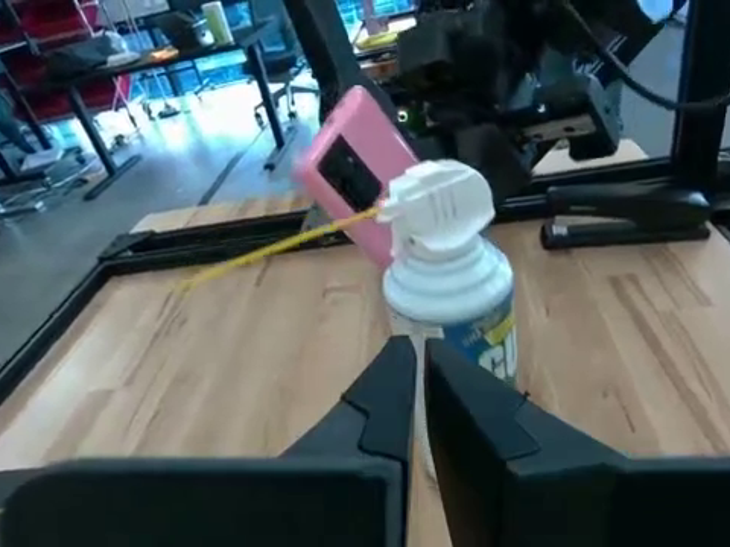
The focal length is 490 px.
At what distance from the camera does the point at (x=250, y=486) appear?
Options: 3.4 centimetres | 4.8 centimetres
3.4 centimetres
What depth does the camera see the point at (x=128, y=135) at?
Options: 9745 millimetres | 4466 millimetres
4466 millimetres
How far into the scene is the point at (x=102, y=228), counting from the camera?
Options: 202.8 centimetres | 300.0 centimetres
300.0 centimetres
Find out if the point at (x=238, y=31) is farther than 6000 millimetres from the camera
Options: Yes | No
No
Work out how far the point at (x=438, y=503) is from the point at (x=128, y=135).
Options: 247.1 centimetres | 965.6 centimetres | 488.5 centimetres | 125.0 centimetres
488.5 centimetres
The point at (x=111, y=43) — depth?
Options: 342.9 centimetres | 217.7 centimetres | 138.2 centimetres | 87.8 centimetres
342.9 centimetres
